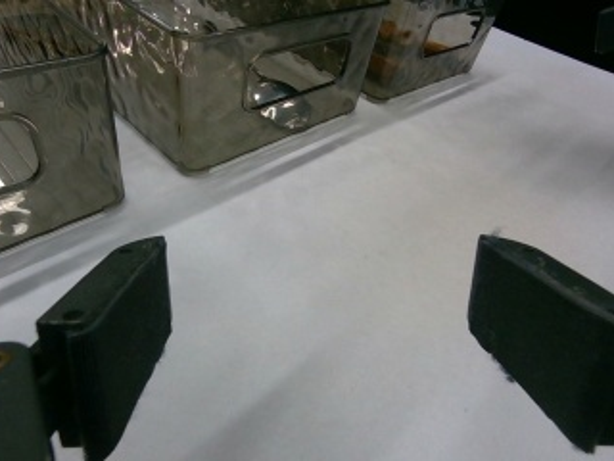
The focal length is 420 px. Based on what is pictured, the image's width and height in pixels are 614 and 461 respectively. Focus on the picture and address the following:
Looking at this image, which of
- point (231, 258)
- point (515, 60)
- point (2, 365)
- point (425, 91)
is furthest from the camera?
point (515, 60)

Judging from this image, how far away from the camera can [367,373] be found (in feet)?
0.529

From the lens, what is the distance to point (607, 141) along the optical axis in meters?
0.352

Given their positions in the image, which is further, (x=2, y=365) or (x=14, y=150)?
(x=14, y=150)

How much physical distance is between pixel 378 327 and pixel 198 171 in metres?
0.127

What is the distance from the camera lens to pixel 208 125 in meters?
0.208

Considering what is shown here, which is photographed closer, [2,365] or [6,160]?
[2,365]

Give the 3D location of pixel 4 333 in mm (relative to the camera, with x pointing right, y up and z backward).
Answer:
(-110, -38, -145)

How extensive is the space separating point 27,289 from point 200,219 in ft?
0.258

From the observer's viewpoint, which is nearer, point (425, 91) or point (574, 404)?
point (574, 404)

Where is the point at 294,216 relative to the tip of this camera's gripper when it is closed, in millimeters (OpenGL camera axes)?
(-12, 14, -105)

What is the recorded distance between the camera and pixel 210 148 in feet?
0.716

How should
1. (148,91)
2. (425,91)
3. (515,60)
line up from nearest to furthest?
(148,91)
(425,91)
(515,60)

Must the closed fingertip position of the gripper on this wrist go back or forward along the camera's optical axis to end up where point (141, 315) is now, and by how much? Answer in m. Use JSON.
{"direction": "back", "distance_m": 0.031}

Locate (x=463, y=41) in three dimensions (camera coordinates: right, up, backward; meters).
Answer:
(0.136, 0.165, -0.366)

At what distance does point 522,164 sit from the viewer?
29.8 cm

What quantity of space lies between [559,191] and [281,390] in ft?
0.773

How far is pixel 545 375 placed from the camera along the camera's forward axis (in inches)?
3.05

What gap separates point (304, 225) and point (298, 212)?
10mm

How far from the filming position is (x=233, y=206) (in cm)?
21.4

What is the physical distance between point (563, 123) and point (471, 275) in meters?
0.231

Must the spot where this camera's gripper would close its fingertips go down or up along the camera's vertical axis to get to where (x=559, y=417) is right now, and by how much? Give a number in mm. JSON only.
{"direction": "down", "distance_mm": 27}

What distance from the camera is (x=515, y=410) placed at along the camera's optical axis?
16.2 cm

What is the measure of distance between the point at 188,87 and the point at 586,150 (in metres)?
0.307

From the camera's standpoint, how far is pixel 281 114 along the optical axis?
0.805ft

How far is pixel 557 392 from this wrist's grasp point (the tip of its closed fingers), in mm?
59

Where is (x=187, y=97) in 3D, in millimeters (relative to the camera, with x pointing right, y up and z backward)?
(-57, 63, -192)
